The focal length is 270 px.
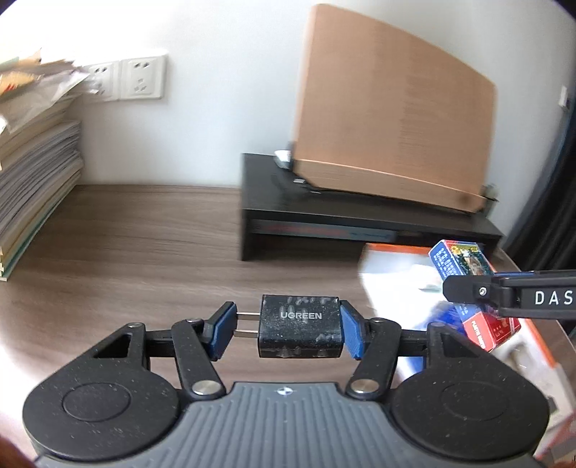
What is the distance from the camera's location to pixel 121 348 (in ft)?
0.26

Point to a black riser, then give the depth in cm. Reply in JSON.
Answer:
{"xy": [360, 216], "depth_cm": 33.0}

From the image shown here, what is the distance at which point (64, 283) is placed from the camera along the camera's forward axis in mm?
238

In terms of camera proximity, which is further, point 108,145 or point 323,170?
point 108,145

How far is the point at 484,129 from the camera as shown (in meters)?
0.37

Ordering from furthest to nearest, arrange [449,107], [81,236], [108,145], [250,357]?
[108,145], [449,107], [81,236], [250,357]

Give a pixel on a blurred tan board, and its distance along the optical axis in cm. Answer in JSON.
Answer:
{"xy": [389, 108], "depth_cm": 33.3}

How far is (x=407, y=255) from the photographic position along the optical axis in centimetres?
34.4

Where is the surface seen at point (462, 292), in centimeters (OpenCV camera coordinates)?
(11.5, 3.0, 14.6)

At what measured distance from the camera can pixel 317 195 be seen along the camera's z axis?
0.35m

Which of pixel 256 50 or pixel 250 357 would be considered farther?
pixel 256 50

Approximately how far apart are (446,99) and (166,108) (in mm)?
480

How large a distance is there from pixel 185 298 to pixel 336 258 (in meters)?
0.21

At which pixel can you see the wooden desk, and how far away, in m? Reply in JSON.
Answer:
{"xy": [144, 230], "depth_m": 0.347}

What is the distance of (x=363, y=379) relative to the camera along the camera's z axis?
0.208 feet

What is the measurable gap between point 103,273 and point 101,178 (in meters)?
0.28

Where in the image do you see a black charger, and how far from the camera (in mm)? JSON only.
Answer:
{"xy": [300, 326], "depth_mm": 128}

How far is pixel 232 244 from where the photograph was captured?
1.184 ft

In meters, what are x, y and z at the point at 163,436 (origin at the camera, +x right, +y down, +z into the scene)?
(-0.026, 0.040, 0.042)

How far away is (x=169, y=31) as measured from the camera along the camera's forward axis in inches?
12.07

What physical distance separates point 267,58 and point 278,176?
0.21m
